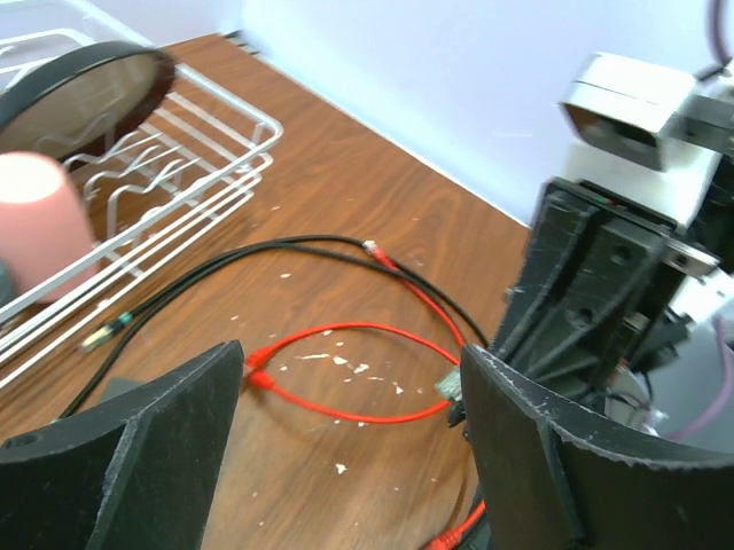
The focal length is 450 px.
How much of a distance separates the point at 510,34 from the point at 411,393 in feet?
1.758

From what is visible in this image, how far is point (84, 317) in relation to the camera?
0.397 m

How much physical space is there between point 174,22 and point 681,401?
93.9cm

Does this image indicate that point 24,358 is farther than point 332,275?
No

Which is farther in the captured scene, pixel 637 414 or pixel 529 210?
pixel 529 210

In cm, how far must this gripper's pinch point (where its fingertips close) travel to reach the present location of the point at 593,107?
13.1

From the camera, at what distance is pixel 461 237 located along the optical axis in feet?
2.195

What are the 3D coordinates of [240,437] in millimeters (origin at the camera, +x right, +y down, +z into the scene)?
(-115, 137, 383)

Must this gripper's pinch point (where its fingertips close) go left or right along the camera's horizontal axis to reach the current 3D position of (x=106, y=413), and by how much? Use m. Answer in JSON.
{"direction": "left", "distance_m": 0.044}

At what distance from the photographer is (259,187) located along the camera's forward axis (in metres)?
0.584

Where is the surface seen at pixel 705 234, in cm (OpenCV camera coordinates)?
(18.5, -2.5, 24.6)

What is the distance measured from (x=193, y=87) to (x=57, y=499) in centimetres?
72.0

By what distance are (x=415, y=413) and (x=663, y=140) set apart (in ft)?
1.164

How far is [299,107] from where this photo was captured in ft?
2.419

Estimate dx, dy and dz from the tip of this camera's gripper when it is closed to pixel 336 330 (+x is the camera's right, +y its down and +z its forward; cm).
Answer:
(-3.3, 3.2, 33.8)

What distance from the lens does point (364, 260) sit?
56.2 cm

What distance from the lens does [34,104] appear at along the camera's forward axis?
338mm

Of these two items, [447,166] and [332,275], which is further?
[447,166]

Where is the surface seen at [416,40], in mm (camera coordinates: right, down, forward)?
(68, -384, 716)

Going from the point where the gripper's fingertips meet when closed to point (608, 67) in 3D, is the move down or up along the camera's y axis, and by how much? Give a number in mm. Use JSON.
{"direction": "up", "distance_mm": 106}

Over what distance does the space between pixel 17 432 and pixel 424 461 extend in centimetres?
33.5

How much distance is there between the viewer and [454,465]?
0.435 meters

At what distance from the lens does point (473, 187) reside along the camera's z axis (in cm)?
81.6

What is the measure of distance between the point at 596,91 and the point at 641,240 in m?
0.063

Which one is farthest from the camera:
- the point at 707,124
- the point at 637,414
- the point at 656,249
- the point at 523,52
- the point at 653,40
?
the point at 523,52

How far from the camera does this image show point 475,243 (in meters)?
0.670

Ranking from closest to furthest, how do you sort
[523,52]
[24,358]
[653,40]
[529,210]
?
[24,358], [653,40], [523,52], [529,210]
